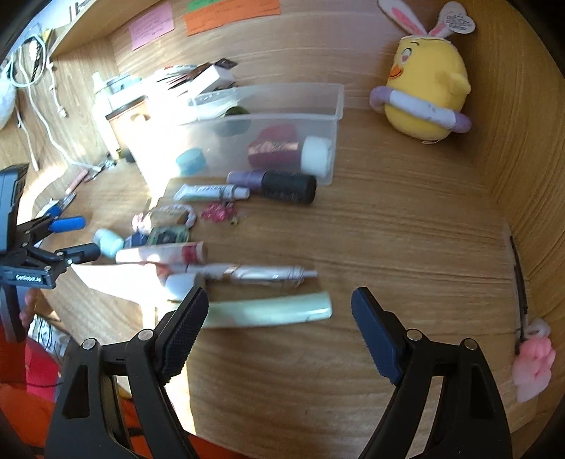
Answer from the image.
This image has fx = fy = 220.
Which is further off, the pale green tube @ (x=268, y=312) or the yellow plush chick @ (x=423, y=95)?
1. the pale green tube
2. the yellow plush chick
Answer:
2.
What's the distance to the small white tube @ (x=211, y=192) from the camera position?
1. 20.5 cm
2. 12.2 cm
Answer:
1.
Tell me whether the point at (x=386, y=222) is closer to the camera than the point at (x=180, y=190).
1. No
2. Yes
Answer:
2.
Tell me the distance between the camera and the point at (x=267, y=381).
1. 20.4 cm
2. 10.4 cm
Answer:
2.
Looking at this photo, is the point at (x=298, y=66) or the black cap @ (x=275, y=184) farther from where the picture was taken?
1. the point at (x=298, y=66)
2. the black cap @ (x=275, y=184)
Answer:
1.
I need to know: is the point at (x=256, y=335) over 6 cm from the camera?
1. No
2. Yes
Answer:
2.
